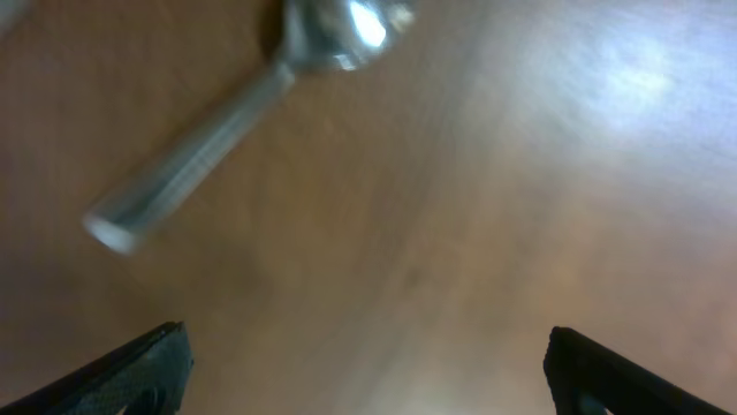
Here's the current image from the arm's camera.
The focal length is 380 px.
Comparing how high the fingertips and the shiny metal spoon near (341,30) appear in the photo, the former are lower.
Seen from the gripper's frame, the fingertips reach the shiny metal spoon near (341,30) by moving 0.011m left, 0.073m up and 0.108m forward.
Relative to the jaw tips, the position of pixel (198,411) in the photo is lower.
